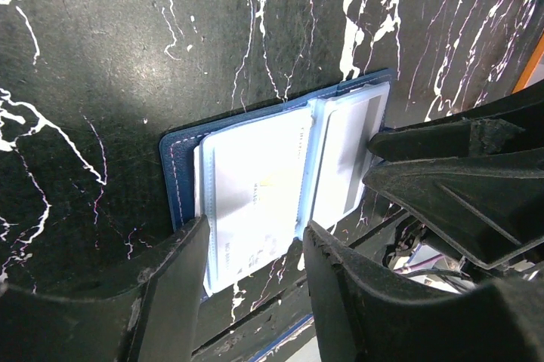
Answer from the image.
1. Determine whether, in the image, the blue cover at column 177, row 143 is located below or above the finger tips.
above
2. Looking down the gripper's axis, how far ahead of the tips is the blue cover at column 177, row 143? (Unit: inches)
approx. 0.4 inches
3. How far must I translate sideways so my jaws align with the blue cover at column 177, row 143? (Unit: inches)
left by 1.1 inches
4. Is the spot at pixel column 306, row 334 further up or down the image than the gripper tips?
down
